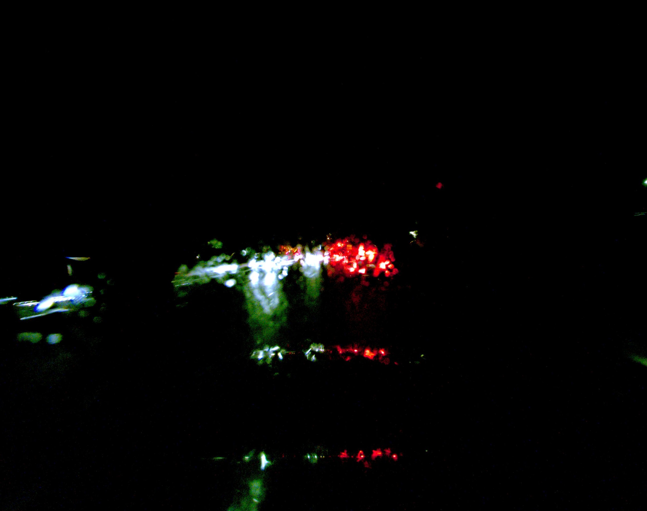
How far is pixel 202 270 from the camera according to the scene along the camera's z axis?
16088 millimetres

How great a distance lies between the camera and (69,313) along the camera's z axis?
5.48m

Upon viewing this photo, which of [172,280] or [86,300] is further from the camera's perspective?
[172,280]

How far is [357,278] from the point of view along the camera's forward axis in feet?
42.4

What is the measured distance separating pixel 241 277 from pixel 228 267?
3514 mm

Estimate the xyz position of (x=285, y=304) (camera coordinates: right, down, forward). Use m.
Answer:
(-1.36, 1.58, 7.70)

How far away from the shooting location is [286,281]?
14.1 m

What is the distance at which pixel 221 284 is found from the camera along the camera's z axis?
13.0 meters

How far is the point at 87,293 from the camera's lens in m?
5.74

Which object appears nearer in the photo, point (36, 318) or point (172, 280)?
point (36, 318)

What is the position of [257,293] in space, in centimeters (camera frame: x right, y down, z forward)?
(-290, 159, 991)

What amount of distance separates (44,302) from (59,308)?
0.97 ft

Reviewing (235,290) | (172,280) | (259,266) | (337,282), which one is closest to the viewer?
(172,280)

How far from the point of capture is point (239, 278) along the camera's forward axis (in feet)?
51.7

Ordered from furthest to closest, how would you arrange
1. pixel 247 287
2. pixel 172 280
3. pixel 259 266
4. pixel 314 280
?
pixel 259 266, pixel 314 280, pixel 247 287, pixel 172 280

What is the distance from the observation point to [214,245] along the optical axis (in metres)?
64.0

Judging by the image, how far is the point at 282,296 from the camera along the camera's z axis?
355 inches

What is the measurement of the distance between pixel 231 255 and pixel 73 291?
225ft

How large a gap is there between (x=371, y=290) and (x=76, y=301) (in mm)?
9094

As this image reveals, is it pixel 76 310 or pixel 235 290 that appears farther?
pixel 235 290

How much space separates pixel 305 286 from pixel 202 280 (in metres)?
8.05

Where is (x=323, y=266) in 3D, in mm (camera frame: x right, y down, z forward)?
(-812, 2359, 47442)

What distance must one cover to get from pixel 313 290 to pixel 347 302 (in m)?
2.88
